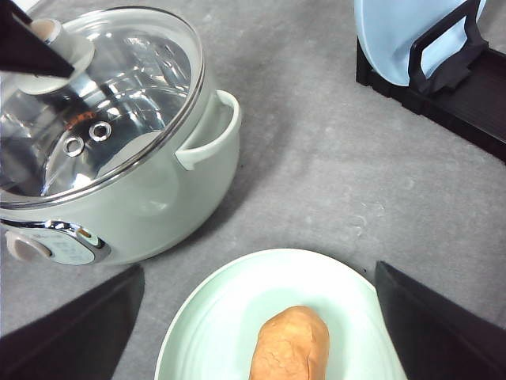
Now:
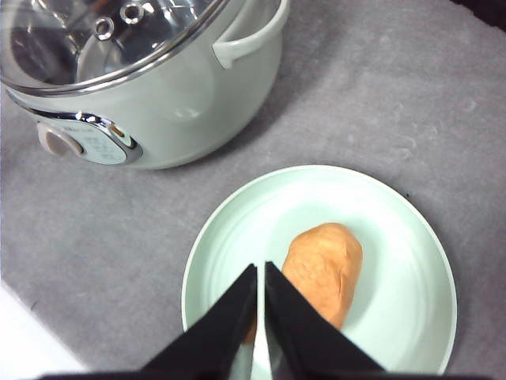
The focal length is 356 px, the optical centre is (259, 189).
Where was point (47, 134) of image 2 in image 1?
[16, 241]
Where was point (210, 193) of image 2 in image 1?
[179, 283]
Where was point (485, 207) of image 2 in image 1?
[435, 277]
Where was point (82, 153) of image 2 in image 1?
[50, 256]
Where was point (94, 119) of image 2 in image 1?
[63, 225]
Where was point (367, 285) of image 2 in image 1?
[337, 366]
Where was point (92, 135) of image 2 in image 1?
[61, 240]
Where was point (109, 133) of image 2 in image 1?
[76, 236]
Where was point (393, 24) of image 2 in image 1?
[335, 117]
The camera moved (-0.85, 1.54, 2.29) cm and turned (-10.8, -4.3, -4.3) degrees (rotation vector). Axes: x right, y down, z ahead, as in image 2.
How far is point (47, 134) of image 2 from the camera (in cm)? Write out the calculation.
Match in image 1: (16, 241)
Lens distortion: small
With the camera's turn undone = (16, 241) rotated by (10.8, 4.3, 4.3) degrees = (54, 156)
Shift in y = 156 - 134 = 22 px
Pixels from centre = 156 - 189 = -33 px
Depth = (focal length * move down - pixels from centre * move ahead) / shift = (356 * 1.54 - (-33) * 2.29) / 22 = (548.24 - (-75.57)) / 22 = 623.81 / 22 = 28.4 cm
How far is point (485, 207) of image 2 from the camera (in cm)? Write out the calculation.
Match in image 1: (435, 277)
Lens distortion: small
With the camera's turn undone = (435, 277) rotated by (10.8, 4.3, 4.3) degrees = (458, 224)
Shift in x = 458 - 485 = -27 px
Pixels from centre = 458 - 259 = 199 px
Depth = (focal length * move right - pixels from centre * move ahead) / shift = (356 * (-0.85) - 199 * 2.29) / (-27) = (-302.6 - 455.71) / (-27) = -758.31 / (-27) = 28.1 cm
